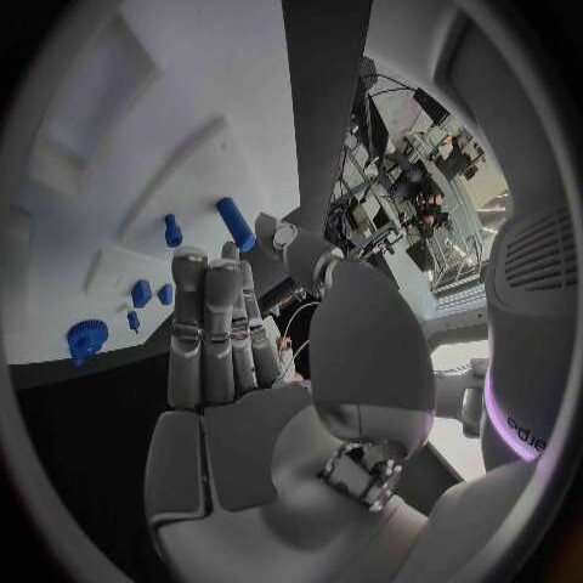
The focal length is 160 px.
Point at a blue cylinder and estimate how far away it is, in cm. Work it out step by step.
Location: (243, 237)
Opposite edges: (223, 198), (250, 249)
Apparent size = sqrt((250 - 223)^2 + (249 - 198)^2) = 58 px
True size: about 4.5 cm
Distance from the camera = focal length * true size / apparent size = 160 * 4.5 / 58 = 12.4 cm
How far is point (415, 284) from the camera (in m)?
2.50
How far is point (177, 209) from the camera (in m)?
0.10
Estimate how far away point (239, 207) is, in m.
0.15
